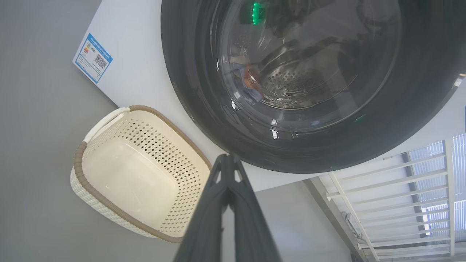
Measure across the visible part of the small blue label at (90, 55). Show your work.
True size ≈ 7.0 cm
Edges: (81, 47), (105, 70)
Apparent size = √((105 - 81)² + (70 - 47)²) = 33 px
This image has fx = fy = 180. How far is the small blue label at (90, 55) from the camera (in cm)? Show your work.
Depth = focal length · true size / apparent size = 180 · 7.0 / 33 = 38.2 cm
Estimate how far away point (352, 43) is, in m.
0.279
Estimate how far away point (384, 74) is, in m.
0.278
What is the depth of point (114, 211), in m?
0.271
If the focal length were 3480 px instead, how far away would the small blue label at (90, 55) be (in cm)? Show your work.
Depth = focal length · true size / apparent size = 3480 · 7.0 / 33 = 738.2 cm
